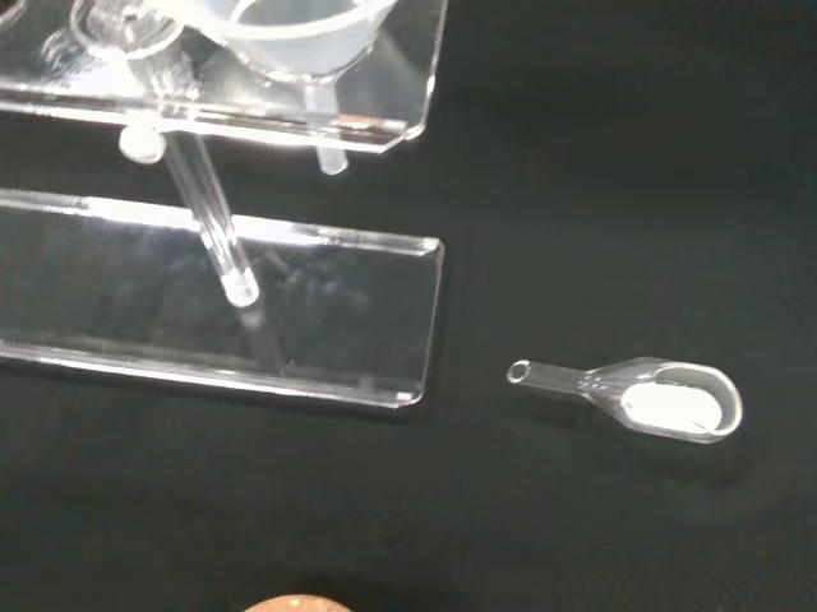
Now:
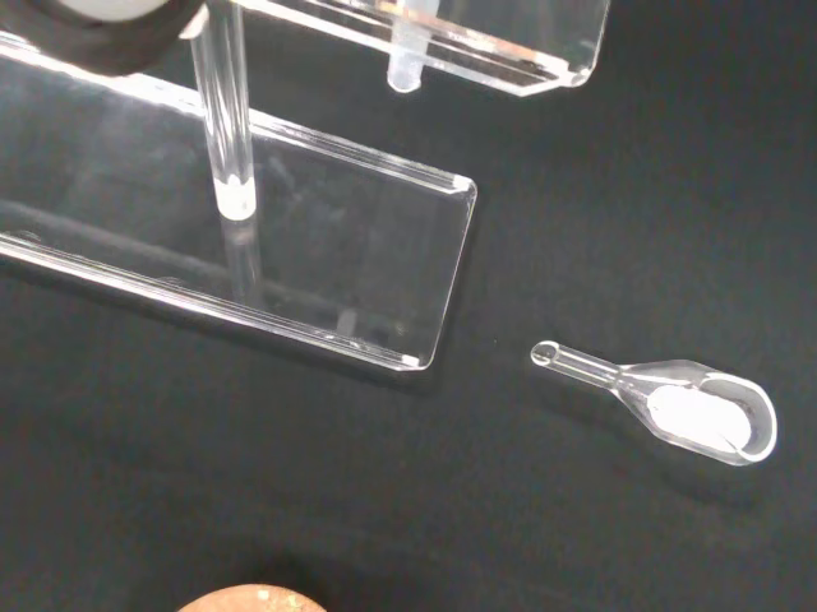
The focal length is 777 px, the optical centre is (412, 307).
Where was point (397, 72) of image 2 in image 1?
[328, 159]
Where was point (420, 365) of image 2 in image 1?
[413, 399]
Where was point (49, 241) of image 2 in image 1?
[97, 348]
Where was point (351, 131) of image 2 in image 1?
[332, 219]
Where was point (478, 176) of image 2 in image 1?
[445, 235]
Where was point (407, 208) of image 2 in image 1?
[387, 271]
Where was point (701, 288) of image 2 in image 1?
[656, 295]
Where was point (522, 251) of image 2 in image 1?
[491, 290]
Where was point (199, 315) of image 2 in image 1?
[224, 388]
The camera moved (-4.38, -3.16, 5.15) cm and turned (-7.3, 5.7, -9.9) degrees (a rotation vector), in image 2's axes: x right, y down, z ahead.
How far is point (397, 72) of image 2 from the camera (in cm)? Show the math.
Match in image 1: (328, 159)
Lens distortion: small
Without the rotation = (328, 159) rotated by (7.3, -5.7, 9.9) degrees = (282, 31)
Parallax in x = 282 − 397 = -115 px
Pixels from centre = 282 − 412 = -130 px
Depth = (focal length × move right − pixels from centre × move ahead) ÷ parallax = (777 × (-4.38) − (-130) × 5.15) ÷ (-115) = (-3403.26 − (-669.5)) ÷ (-115) = -2733.76 ÷ (-115) = 23.8 cm
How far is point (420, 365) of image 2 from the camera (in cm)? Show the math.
Match in image 1: (413, 399)
Lens distortion: small
Without the rotation = (413, 399) rotated by (7.3, -5.7, 9.9) degrees = (329, 292)
Parallax in x = 329 − 420 = -91 px
Pixels from centre = 329 − 412 = -83 px
Depth = (focal length × move right − pixels from centre × move ahead) ÷ parallax = (777 × (-4.38) − (-83) × 5.15) ÷ (-91) = (-3403.26 − (-427.45)) ÷ (-91) = -2975.81 ÷ (-91) = 32.7 cm
